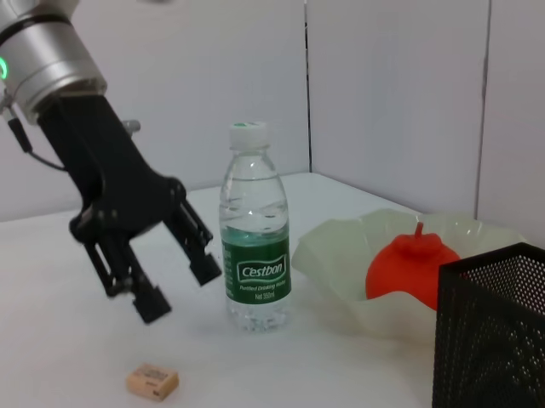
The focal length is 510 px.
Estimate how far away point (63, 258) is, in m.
0.64
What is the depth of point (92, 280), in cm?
56.9
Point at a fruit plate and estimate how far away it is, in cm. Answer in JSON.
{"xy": [335, 254], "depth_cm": 52.9}
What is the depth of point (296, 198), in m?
0.84
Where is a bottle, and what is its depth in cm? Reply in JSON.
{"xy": [254, 223], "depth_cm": 42.3}
